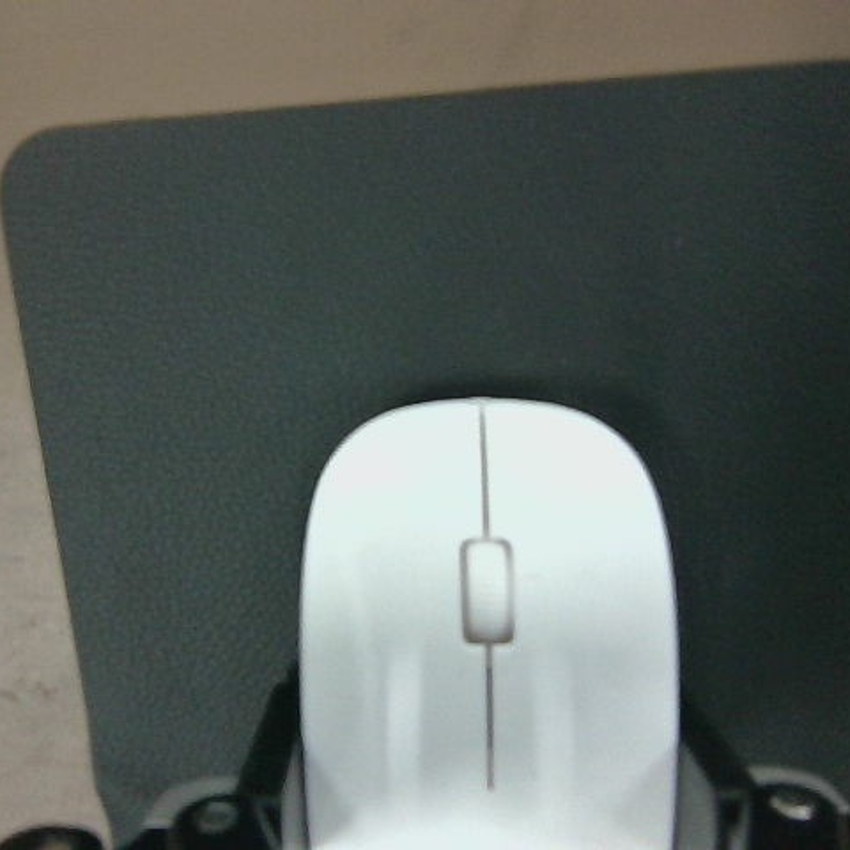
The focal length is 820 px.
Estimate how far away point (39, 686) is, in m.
0.15
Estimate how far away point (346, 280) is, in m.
0.14
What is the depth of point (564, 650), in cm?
12.5
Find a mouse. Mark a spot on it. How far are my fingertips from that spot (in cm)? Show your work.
Where the fingertips would meet: at (473, 721), depth ≈ 16.0 cm
Mouse: at (489, 691), depth ≈ 12.5 cm
Forward = object depth - fingertip depth = 12.5 - 16.0 = -3.5 cm
Right of the fingertips ≈ 0.0 cm
Down from the fingertips ≈ -1.7 cm
Distance = sqrt(forward^2 + right^2 + down^2) = sqrt((-3.5)^2 + 0.0^2 + (-1.7)^2) = 3.9 cm
